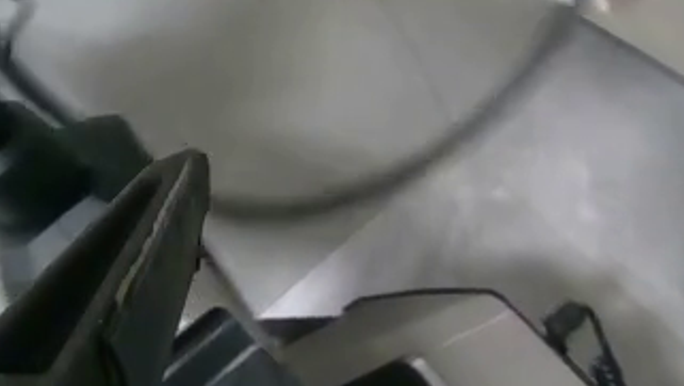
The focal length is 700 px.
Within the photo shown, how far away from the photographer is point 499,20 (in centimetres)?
88.0

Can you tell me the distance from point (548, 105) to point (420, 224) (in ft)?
0.808

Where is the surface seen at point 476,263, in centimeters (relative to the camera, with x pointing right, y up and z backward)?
(17.9, -9.2, -90.8)

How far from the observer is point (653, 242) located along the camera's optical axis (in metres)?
0.816

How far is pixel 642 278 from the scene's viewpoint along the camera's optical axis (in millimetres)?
800

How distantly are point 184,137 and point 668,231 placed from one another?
1.882 feet

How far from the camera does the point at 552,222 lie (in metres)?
0.883

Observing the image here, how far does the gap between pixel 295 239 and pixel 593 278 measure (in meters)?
0.386

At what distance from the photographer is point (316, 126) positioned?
0.846 metres

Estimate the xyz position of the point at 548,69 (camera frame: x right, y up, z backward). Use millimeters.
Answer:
(297, 177, -971)

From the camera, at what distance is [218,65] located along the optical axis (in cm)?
74.2

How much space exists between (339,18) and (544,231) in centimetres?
37.4

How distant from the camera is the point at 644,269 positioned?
80.4 centimetres

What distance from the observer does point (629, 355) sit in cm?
76.3

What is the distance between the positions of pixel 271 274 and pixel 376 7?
0.385 meters

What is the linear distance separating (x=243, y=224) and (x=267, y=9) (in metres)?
0.288

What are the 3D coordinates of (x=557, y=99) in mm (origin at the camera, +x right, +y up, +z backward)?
(305, 132, -957)

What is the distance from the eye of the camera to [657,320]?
2.526 ft
